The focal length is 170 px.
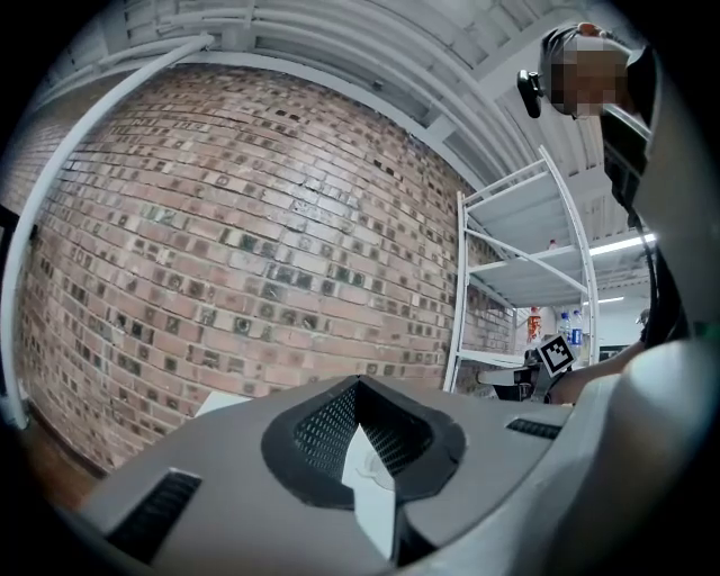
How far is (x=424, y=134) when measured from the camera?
1049 mm

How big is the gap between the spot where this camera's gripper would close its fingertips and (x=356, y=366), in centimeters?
51.2

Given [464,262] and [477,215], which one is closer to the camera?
[464,262]

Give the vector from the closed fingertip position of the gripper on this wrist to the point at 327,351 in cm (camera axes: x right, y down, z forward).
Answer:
(-11.2, 16.5, 42.1)

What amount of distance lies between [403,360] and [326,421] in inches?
26.34

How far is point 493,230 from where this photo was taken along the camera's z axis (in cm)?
100.6

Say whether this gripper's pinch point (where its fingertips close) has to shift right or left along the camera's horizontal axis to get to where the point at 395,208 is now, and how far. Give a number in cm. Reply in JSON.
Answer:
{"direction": "right", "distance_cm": 16.1}

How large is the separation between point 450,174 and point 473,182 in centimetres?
40.2

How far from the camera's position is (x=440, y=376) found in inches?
29.42

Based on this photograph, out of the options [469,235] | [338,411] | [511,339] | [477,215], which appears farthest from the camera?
[511,339]

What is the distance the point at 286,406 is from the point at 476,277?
1068mm

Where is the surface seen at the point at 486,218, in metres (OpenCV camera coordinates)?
(0.844, -0.443, 0.934)

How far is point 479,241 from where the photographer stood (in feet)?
3.667

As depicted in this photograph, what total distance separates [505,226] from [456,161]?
0.761 meters

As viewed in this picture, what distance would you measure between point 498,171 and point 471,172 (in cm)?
29.5

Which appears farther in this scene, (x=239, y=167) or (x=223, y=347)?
(x=239, y=167)

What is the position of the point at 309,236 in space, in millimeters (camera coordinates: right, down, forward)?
(-172, -168, 562)

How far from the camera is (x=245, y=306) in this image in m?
0.444

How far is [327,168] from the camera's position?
2.069 feet

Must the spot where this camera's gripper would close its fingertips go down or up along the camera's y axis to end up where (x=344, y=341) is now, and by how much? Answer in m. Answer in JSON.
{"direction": "down", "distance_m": 0.139}

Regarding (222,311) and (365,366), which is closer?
(222,311)

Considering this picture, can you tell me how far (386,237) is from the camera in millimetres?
704

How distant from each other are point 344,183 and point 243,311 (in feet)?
2.021

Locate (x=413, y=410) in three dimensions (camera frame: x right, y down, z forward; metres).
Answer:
(0.023, 0.053, 0.060)

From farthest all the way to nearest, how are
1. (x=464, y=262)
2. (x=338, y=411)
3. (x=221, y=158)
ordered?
1. (x=464, y=262)
2. (x=221, y=158)
3. (x=338, y=411)

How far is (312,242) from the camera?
1.843 feet

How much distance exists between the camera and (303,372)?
1.591 feet
